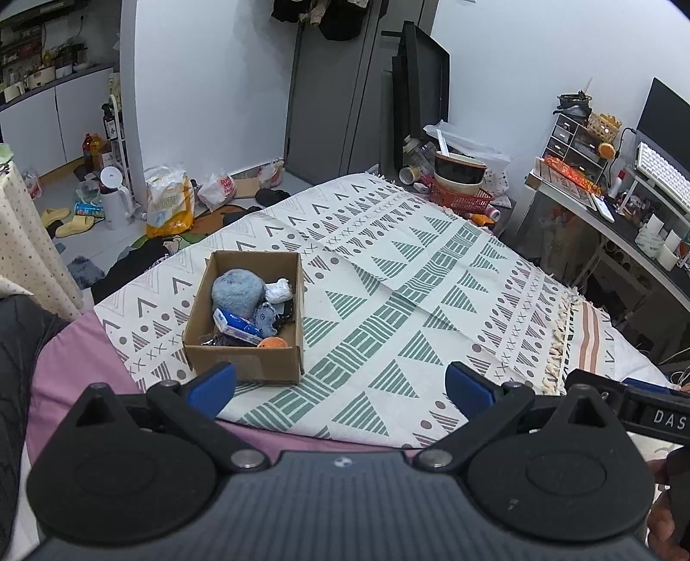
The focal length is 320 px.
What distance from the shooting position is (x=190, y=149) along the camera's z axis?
1309 mm

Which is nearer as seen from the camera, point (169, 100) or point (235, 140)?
point (169, 100)

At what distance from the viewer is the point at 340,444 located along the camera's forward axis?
37.9 centimetres

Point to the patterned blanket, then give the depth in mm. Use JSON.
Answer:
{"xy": [410, 276], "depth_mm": 645}

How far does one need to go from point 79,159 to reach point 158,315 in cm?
214.7

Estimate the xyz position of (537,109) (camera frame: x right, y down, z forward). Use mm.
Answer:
(712, -648, 872)

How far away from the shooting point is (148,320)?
1.589 feet

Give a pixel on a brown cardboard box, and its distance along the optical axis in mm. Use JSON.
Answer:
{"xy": [242, 358], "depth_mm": 380}

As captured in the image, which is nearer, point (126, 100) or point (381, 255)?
point (381, 255)

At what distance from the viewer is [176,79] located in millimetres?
1029

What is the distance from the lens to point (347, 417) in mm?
400

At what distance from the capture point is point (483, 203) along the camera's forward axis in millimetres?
888

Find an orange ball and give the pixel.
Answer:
(273,344)

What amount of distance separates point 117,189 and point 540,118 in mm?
1773

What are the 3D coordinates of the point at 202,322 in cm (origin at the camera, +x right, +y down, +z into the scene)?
(-20.3, 5.0, 43.6)

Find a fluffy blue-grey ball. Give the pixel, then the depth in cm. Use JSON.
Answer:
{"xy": [237, 291], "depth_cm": 47.0}

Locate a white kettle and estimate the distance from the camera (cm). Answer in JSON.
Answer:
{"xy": [114, 199], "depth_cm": 116.4}

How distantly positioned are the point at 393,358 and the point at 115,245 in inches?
52.86

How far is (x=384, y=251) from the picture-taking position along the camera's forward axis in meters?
0.70

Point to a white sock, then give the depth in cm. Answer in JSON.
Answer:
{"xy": [278, 290], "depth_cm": 49.0}

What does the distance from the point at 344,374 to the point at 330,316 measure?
11.9cm

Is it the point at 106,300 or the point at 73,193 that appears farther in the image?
the point at 73,193

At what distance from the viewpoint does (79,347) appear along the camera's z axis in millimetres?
409
